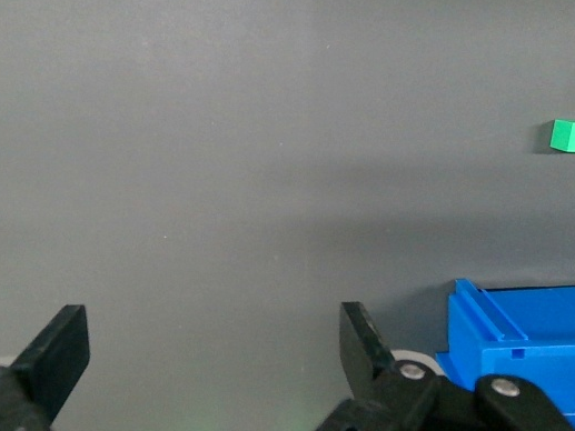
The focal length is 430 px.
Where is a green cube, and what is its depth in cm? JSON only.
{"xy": [574, 136], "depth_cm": 51.0}
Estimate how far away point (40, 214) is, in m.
0.621
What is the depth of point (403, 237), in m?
0.580
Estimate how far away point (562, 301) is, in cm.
53.9
